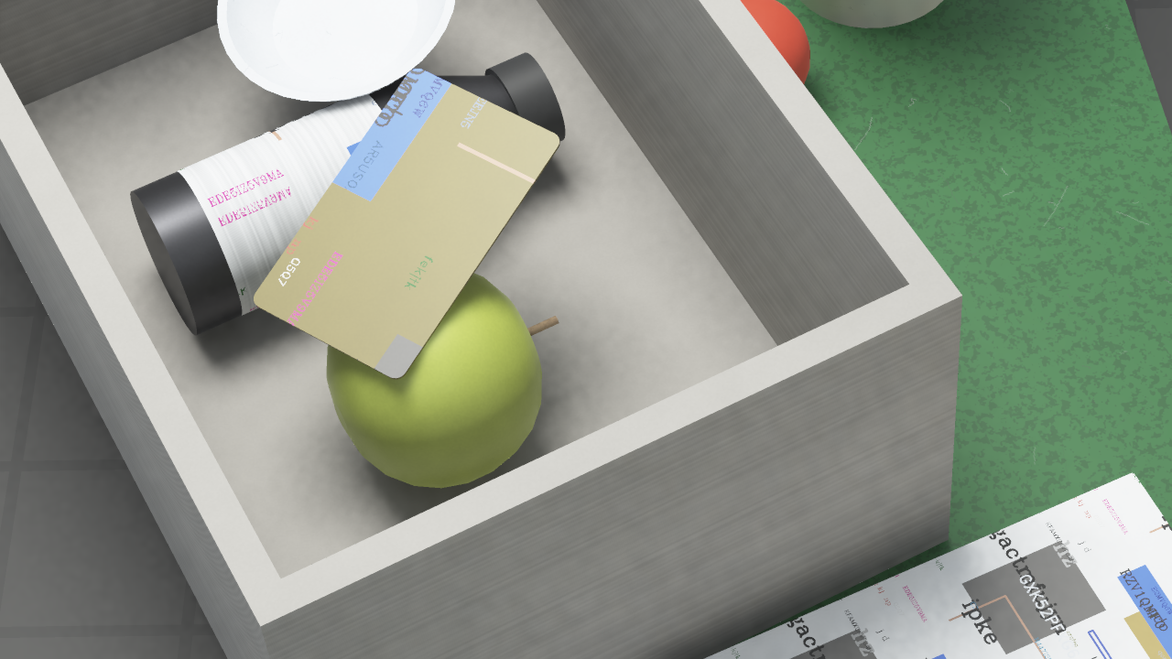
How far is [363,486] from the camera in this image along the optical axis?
922 millimetres

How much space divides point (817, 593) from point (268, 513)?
0.16m

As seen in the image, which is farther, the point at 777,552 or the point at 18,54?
the point at 18,54

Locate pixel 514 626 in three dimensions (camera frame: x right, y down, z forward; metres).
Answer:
(-0.019, 0.078, 0.819)

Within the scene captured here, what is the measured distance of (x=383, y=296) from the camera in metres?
0.88

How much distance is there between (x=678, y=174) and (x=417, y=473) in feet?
0.46

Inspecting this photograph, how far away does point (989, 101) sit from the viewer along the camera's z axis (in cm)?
99.6

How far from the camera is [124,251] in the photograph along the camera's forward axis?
97.9 cm

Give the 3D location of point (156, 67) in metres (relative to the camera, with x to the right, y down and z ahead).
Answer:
(-0.142, -0.086, 1.023)

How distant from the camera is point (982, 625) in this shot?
2.833 feet

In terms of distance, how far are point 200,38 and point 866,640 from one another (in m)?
0.32

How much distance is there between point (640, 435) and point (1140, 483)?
0.18 metres

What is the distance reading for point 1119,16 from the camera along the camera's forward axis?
1.01 metres

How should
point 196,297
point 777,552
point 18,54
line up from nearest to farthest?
point 777,552 < point 196,297 < point 18,54

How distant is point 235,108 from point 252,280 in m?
0.10

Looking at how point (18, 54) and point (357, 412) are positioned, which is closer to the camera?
point (357, 412)

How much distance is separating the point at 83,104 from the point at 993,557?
34.1 centimetres

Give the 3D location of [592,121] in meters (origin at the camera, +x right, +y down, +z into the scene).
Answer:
(0.002, -0.067, 0.998)

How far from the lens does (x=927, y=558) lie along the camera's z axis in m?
0.90

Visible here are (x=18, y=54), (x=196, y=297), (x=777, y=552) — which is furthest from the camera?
(x=18, y=54)

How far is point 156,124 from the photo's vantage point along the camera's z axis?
3.310 feet

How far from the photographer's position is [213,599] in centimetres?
85.3

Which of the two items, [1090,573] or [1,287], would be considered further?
[1,287]
